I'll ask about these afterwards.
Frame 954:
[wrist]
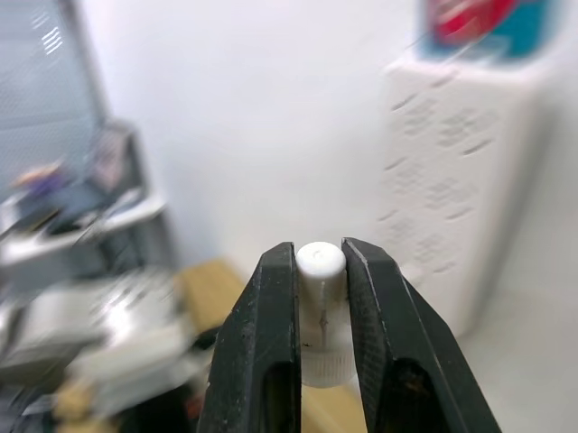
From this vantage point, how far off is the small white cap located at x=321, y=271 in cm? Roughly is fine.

9

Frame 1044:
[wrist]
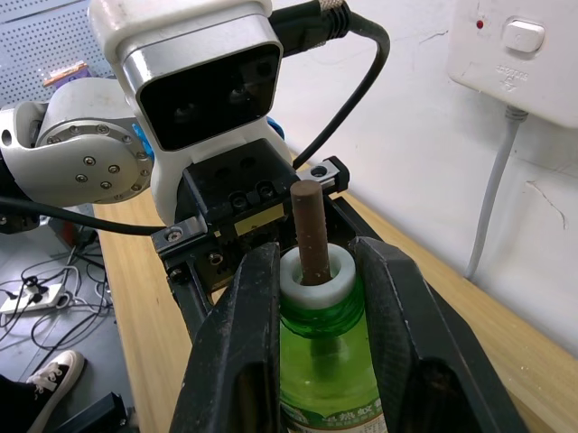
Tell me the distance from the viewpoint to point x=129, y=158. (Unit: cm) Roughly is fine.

18

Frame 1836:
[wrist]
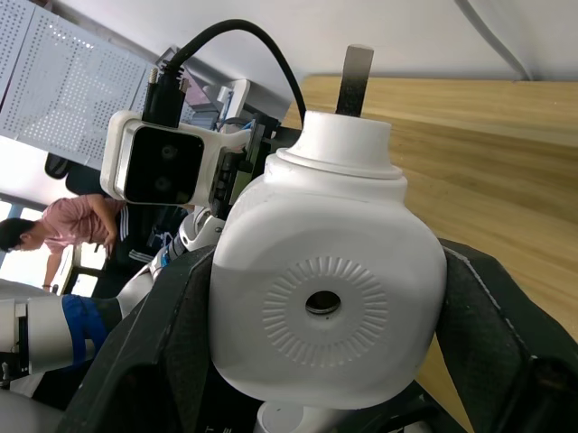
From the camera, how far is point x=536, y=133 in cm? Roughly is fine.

31

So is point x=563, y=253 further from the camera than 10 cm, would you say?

Yep.

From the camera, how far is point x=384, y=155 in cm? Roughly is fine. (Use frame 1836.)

8

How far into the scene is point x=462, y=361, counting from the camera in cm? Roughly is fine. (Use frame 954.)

6

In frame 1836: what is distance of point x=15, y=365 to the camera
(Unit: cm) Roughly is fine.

27

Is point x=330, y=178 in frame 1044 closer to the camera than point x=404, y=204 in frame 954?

Yep.

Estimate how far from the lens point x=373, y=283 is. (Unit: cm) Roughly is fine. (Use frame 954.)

7

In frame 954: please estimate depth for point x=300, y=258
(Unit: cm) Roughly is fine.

9

